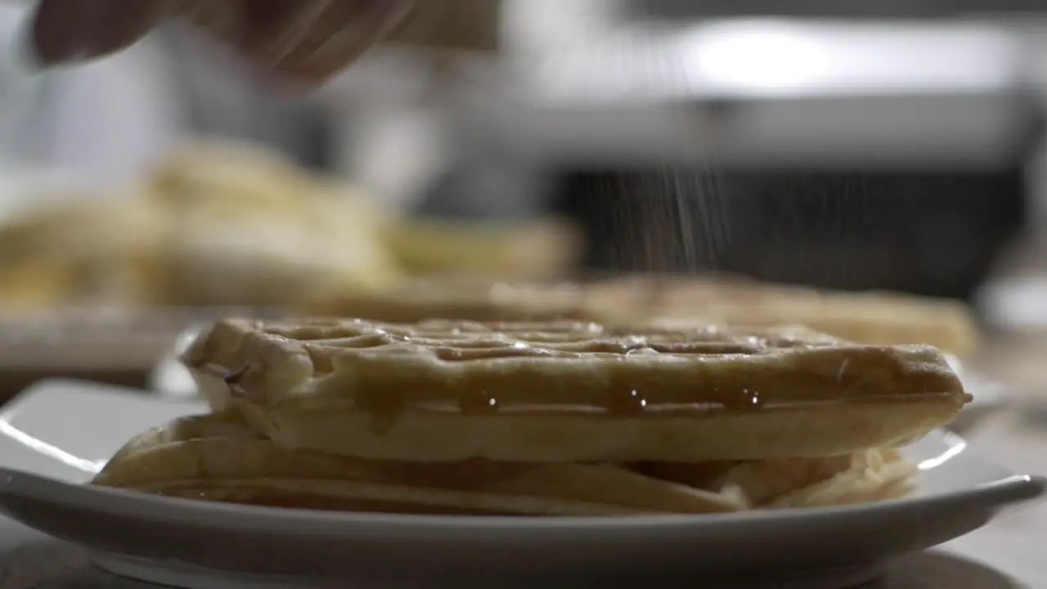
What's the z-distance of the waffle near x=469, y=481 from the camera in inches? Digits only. 14.3
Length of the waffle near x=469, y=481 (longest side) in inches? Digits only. 5.9
